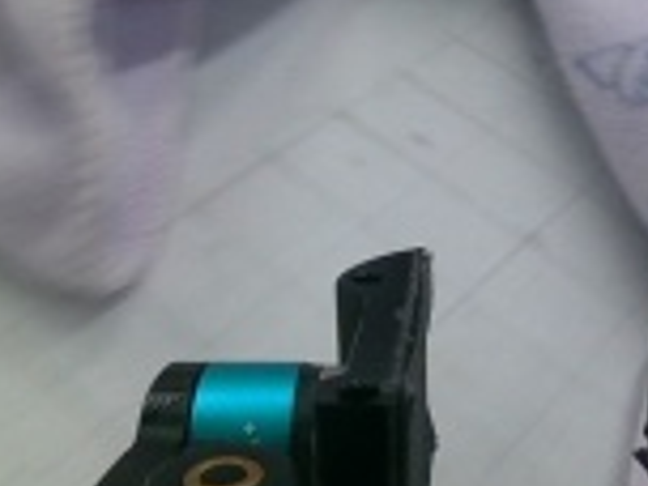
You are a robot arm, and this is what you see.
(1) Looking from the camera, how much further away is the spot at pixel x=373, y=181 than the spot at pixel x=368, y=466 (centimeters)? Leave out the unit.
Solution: 11.4
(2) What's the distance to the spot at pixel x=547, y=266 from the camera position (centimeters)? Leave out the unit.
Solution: 17.3
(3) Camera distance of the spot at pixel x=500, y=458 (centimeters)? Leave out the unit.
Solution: 14.5
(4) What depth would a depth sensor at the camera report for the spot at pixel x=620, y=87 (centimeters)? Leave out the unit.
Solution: 18.8
